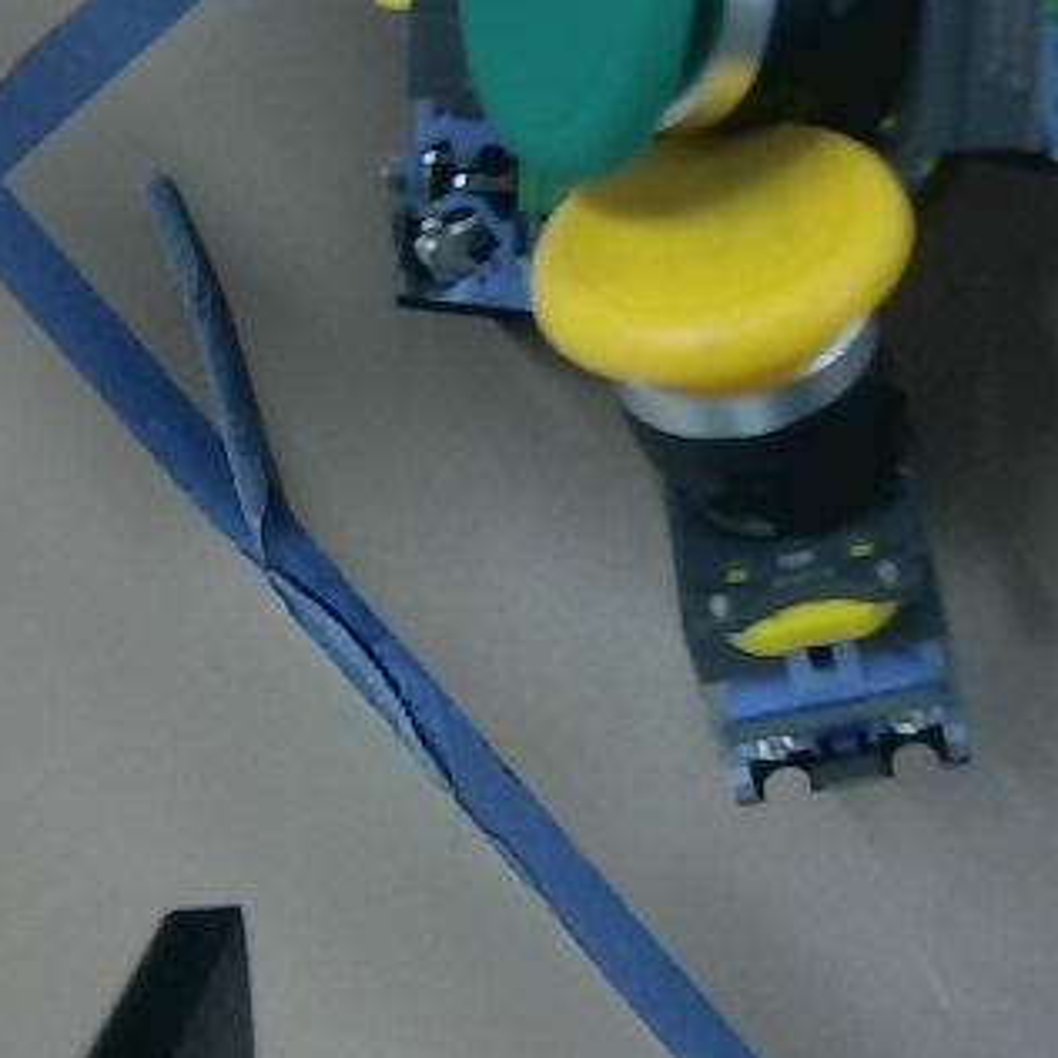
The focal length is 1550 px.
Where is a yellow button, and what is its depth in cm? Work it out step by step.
Location: (708, 269)
Opposite edges: (537, 285), (909, 241)
Apparent size = √((909 - 537)² + (285 - 241)²) = 375 px
Real size ≈ 3.6 cm
Depth = focal length · real size / apparent size = 1550 · 3.6 / 375 = 14.9 cm
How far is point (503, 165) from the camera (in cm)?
17.7
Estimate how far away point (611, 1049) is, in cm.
23.2
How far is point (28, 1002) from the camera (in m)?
0.237
